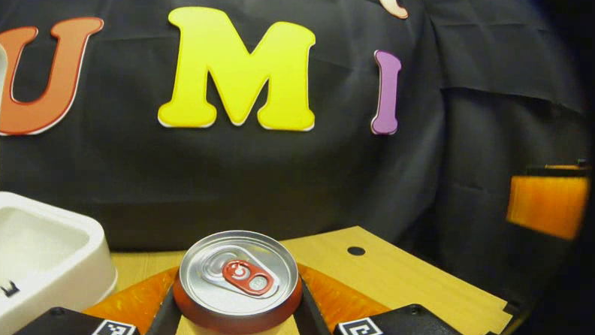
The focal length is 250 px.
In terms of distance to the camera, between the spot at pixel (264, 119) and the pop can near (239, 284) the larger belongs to the spot at pixel (264, 119).
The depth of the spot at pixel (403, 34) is 72.6 cm.
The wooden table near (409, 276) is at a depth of 50.9 cm.
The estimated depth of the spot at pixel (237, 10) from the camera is 43.7 cm.
